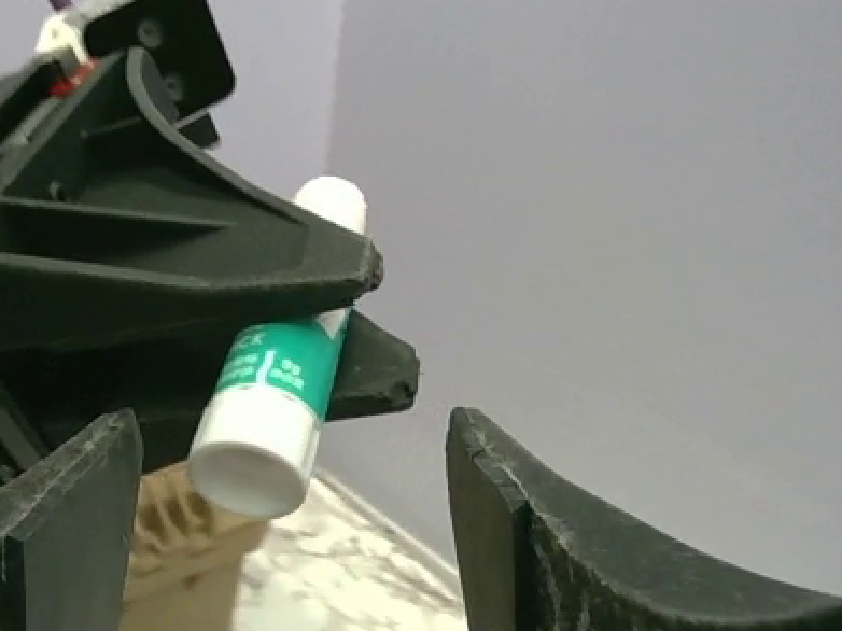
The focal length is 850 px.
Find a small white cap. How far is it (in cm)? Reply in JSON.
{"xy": [255, 449], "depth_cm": 12.9}
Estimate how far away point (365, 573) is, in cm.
83.8
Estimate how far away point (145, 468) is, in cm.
18.2
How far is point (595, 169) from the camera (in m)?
0.688
